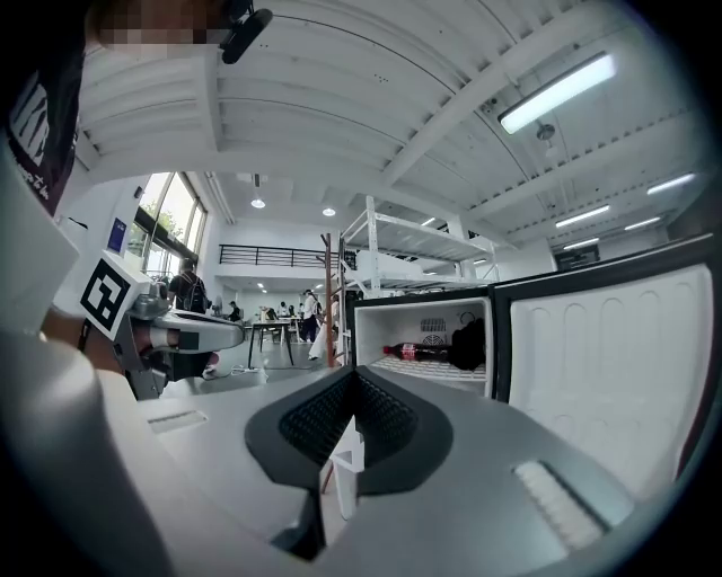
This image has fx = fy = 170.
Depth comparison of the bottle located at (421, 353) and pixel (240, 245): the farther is pixel (240, 245).
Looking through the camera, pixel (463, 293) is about 0.4 m away.
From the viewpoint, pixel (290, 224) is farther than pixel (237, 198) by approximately 1.8 m.
